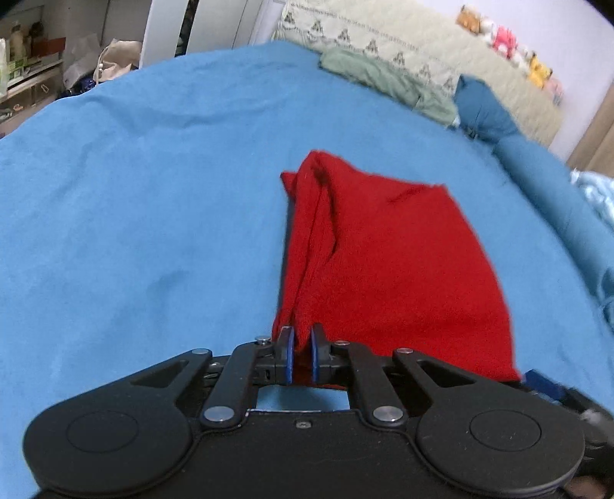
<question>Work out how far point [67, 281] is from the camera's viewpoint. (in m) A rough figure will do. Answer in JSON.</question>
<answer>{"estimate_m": 0.13}</answer>
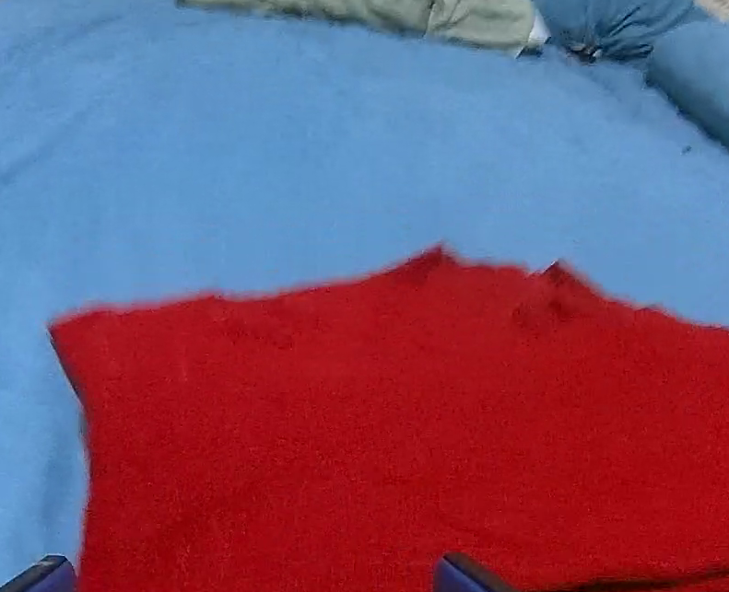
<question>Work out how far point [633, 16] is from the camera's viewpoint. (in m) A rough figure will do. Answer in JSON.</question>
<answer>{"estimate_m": 1.30}</answer>
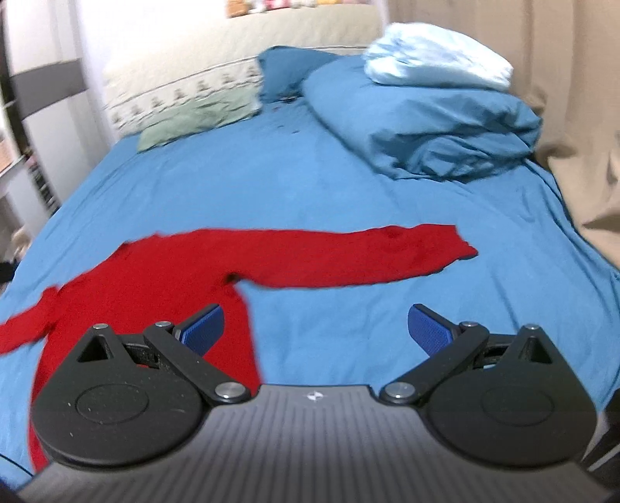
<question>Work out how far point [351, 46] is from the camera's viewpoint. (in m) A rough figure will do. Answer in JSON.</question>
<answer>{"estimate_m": 1.46}</answer>
